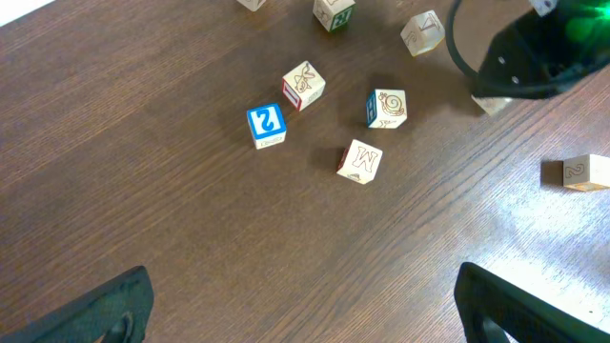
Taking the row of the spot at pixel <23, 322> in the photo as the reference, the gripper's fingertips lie above it.
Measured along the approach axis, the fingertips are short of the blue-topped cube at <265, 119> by 20cm.
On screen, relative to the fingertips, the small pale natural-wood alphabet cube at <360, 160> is higher.
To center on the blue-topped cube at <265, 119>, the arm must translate left.
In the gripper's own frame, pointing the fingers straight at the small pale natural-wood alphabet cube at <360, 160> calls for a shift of 5cm to the right and 4cm down.
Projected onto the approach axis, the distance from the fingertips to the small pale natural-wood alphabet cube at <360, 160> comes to 19cm.
